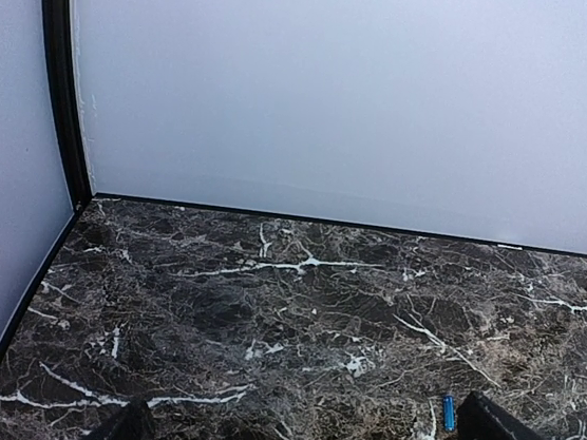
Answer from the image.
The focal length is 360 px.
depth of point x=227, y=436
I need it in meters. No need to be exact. Approximately 0.29 m.
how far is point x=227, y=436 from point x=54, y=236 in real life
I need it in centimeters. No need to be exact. My estimate is 41 cm.
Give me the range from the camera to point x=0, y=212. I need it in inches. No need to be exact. Approximately 14 in.
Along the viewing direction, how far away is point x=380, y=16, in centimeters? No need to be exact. Point x=380, y=16 sits about 40 cm away.
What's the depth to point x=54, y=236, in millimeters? Approximately 489 mm.
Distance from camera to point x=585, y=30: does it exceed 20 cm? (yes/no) yes
